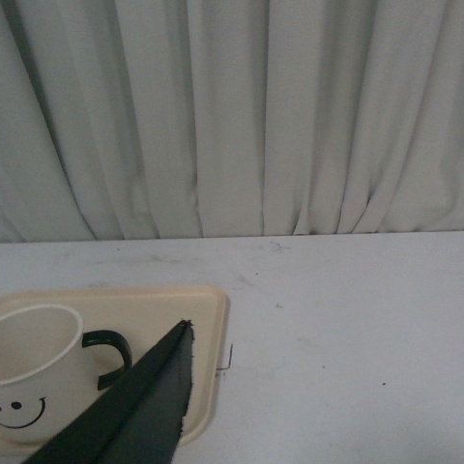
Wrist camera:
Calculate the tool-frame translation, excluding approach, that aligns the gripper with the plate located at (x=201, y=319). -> left by 11.3 centimetres and down by 26.0 centimetres
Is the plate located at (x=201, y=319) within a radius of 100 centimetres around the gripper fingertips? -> yes
